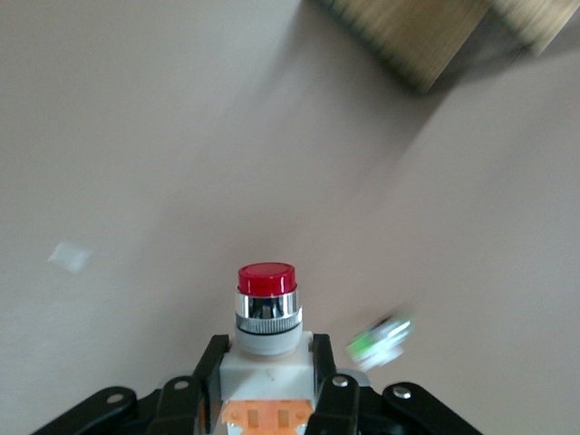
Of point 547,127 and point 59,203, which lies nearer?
point 59,203

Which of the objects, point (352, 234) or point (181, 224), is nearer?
point (181, 224)

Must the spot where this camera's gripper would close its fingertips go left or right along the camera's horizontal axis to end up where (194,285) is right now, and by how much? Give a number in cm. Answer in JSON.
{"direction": "left", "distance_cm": 9.3}

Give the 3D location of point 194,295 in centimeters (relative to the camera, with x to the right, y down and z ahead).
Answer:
(-10.4, 7.9, 37.0)

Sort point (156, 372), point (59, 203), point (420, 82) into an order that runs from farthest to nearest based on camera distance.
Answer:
point (156, 372) > point (420, 82) > point (59, 203)

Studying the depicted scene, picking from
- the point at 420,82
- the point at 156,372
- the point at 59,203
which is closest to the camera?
the point at 59,203

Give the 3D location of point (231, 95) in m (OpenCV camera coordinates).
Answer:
(-0.059, -0.121, 0.337)

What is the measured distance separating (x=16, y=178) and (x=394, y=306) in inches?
16.17

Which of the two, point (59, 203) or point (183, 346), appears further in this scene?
point (183, 346)

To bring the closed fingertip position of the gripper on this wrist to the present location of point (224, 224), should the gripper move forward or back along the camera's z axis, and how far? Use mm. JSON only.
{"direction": "forward", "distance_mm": 197}

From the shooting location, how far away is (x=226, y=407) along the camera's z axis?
0.140 m

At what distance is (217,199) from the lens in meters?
0.355

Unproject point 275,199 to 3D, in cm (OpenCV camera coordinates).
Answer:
(-1.7, -2.2, 36.5)

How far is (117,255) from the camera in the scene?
349 millimetres

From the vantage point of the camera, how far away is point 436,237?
405 mm

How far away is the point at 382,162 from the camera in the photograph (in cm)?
37.6

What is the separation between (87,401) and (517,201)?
45.8 centimetres

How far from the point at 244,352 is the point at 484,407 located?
1.534ft

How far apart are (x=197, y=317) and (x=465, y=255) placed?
31.7 cm

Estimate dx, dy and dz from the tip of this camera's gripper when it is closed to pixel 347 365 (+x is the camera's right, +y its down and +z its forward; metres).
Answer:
(0.076, 0.111, 0.256)

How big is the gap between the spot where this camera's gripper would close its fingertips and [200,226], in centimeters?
21.8

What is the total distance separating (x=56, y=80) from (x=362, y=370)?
1.448 ft

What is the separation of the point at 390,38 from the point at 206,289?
1.026ft

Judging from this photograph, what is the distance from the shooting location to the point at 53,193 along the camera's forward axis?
0.328 metres

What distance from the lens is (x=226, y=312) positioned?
0.380 meters

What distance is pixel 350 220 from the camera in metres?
0.383

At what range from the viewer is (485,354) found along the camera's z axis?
0.451 m
